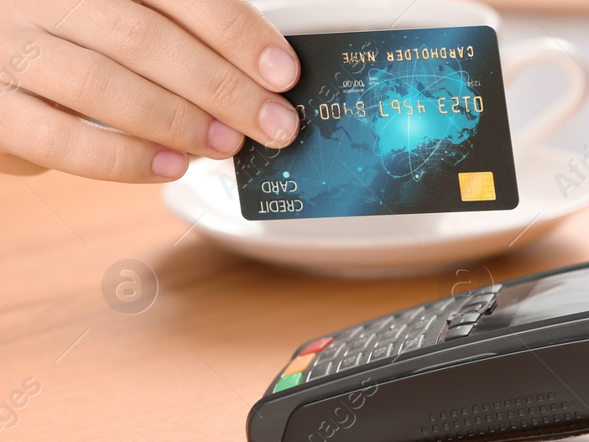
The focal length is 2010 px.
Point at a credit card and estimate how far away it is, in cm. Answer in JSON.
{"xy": [389, 128], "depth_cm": 60.8}
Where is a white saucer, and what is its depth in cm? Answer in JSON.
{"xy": [380, 231], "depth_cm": 69.9}
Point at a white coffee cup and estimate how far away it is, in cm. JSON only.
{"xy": [436, 17], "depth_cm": 70.0}
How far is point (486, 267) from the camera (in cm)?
69.7
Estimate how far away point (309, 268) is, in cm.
70.0
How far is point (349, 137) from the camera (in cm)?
61.2
